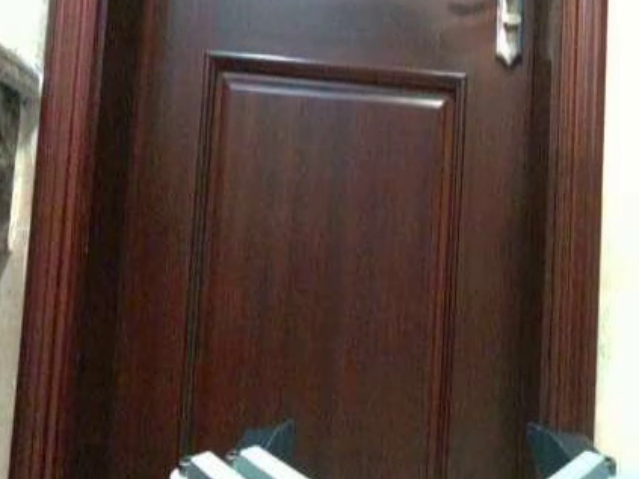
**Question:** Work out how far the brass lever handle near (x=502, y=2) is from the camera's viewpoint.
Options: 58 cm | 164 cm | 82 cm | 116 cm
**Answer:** 82 cm

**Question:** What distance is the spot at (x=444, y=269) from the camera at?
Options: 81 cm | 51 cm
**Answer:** 81 cm

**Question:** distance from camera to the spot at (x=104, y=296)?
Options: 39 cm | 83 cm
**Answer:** 83 cm

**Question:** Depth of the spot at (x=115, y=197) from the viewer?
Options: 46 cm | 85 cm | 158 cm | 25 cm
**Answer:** 85 cm

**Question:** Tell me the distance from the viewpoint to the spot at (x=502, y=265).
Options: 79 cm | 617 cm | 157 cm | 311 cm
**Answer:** 79 cm

